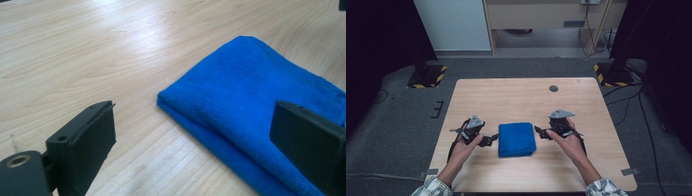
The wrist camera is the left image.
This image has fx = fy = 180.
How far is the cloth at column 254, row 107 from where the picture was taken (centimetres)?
17.1 centimetres.
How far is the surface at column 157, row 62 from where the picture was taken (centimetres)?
22.6 centimetres.
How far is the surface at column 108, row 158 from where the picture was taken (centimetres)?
15.2 centimetres.
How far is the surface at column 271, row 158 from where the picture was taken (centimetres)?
13.3 centimetres.
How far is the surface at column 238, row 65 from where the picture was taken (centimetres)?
20.0 centimetres.
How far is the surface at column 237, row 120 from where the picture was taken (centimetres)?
15.0 centimetres.
